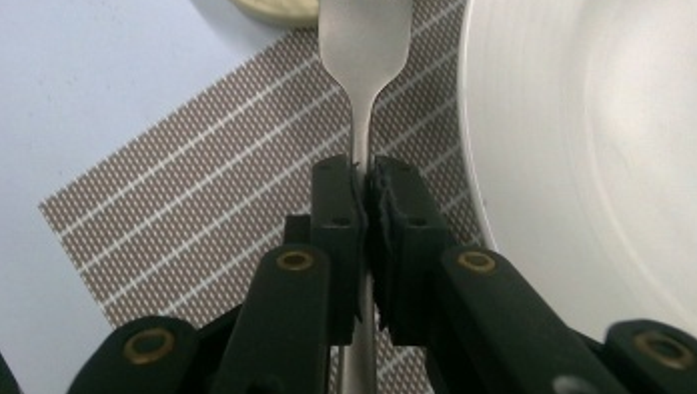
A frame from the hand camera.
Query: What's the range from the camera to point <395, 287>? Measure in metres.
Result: about 0.078 m
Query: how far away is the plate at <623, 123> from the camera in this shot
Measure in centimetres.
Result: about 13.4 cm
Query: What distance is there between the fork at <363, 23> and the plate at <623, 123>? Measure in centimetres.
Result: about 8.8 cm
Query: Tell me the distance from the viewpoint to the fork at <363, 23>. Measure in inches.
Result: about 4.0 in
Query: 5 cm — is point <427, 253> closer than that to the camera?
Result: no
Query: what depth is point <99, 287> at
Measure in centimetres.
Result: about 12.6 cm
